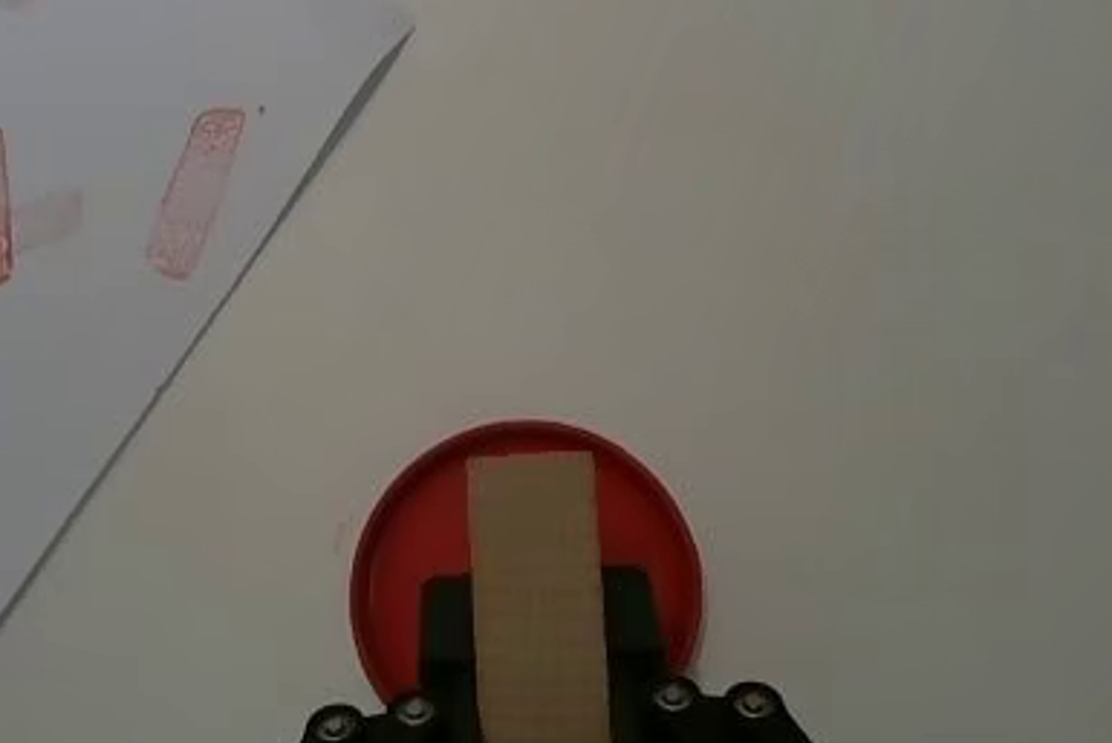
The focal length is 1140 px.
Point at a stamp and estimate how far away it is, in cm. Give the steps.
Position in the image: (535, 617)
Edge pixels: (476, 635), (605, 629)
Size in pixels = √((605 − 476)² + (635 − 629)²) = 129 px
Actual size ≈ 1.7 cm
Depth = focal length × actual size ÷ size in pixels = 1140 × 1.7 ÷ 129 = 15.0 cm
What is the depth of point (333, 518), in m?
0.224
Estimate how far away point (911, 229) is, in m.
0.236
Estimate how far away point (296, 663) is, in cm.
21.2
